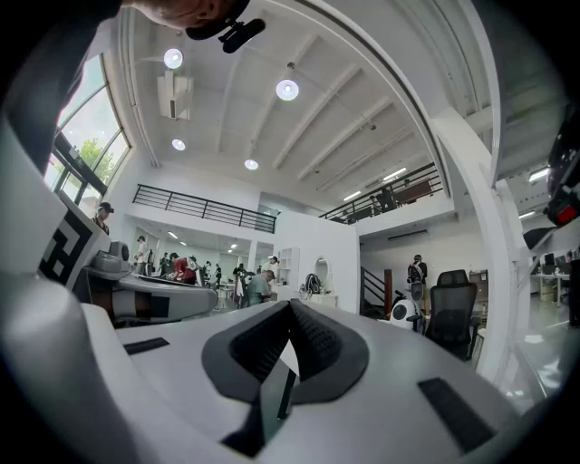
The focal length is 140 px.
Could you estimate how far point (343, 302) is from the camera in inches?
88.19

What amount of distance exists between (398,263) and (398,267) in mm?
141

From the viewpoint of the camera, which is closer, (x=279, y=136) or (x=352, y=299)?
(x=352, y=299)

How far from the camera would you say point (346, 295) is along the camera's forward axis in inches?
87.98

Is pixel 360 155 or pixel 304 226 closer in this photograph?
pixel 304 226

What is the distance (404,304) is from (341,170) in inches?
258.85

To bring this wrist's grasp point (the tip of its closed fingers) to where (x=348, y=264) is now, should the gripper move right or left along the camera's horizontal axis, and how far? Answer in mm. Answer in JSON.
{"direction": "right", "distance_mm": 1063}

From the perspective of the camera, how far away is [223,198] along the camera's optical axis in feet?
17.204

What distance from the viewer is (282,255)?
14.204 feet

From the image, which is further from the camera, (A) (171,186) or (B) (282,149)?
(B) (282,149)

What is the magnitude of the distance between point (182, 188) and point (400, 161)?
9.443 metres

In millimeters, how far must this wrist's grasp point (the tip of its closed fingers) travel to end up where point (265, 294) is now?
2390

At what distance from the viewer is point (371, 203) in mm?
4015

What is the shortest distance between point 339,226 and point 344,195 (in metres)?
6.203

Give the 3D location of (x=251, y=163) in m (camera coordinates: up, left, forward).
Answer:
(2.647, 1.500, 4.771)

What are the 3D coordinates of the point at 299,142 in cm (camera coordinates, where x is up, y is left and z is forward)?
(382.2, -35.7, 516.7)

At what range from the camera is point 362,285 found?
2.191 metres

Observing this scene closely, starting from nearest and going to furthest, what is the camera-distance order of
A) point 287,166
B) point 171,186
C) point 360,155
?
point 171,186 → point 360,155 → point 287,166

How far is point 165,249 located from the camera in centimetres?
538.9

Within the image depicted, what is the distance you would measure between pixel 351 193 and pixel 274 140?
5.216 m

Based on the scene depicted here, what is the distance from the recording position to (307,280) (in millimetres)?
2586

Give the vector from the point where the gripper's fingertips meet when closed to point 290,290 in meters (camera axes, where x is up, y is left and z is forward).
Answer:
(-1.337, 0.007, 3.077)

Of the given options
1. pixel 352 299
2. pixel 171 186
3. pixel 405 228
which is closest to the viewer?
pixel 352 299

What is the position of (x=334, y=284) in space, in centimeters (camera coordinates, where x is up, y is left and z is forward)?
(-100.2, -86.2, 254.2)

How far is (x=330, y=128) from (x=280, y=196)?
383.1cm

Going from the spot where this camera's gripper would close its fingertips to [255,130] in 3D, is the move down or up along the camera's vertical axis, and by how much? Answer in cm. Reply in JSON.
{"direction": "up", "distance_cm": 393.7}

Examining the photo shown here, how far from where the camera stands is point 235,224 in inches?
207.76
